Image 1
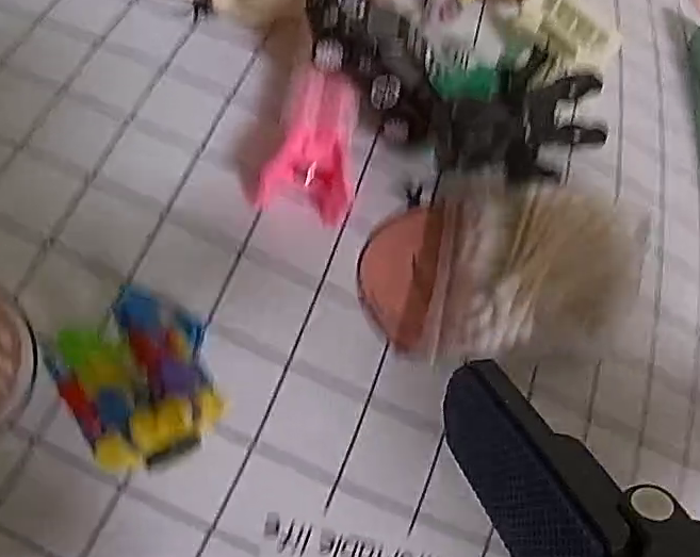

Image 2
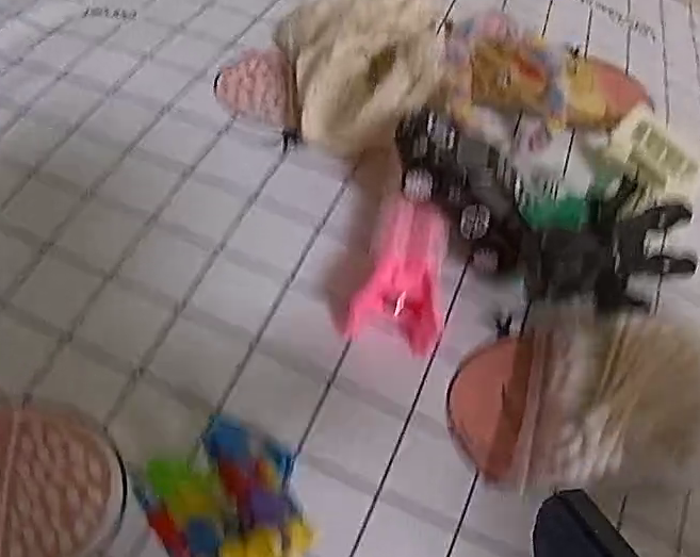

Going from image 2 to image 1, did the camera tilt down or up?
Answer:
down
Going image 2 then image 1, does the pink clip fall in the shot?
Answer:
no
